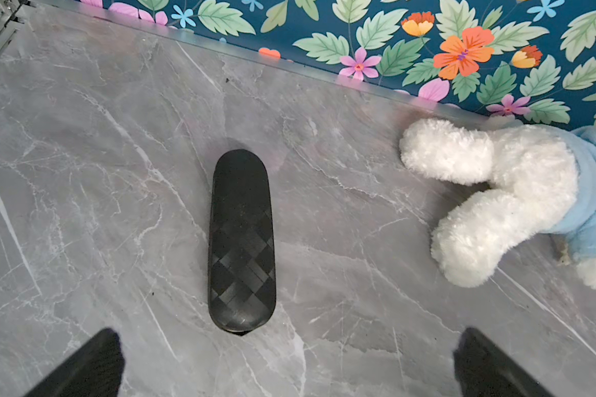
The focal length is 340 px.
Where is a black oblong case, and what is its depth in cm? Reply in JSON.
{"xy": [241, 224], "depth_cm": 32.2}
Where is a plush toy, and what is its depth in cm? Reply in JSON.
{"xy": [578, 184], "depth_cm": 35.6}
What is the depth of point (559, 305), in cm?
40.0
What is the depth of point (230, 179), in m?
0.342
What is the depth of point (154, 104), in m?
0.403
